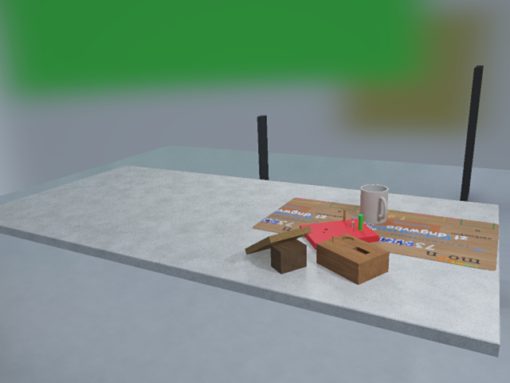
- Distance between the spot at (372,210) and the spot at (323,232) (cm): 17.8
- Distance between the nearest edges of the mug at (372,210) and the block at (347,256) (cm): 19.6
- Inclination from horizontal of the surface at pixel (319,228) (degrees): 0
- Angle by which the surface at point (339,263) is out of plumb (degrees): 0
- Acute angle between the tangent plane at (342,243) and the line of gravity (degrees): 86
